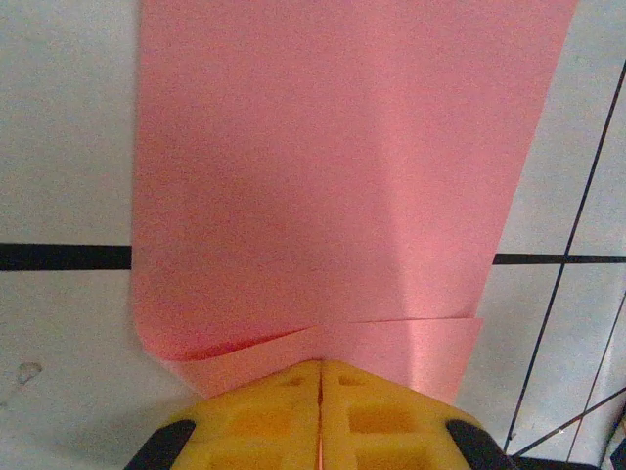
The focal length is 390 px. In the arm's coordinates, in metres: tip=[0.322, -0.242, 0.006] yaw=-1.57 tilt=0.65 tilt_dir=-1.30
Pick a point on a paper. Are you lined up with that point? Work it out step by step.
Paper: pixel (323, 166)
Going straight down, the gripper lands at: (316, 378)
Error right in the image ~ 0.001 m
Error up in the image ~ 0.050 m
Image right, in the arm's axes = (cos(yaw), sin(yaw)) = (cos(-1.57), sin(-1.57)) = (0.001, -1.000)
Image up, in the arm's axes = (-sin(yaw), cos(yaw)) = (1.000, 0.001)
Move = error right * image right + error up * image up = 0.001 * (0.001, -1.000) + 0.050 * (1.000, 0.001) = (0.050, -0.001) m
New position = tip + move = (0.322, -0.242) + (0.050, -0.001) = (0.372, -0.243) m
Distance to move = sqrt(0.050**2 + (-0.001)**2) = 0.050 m
Lined up (within 0.02 m)? 0.050 >= 0.02, so no
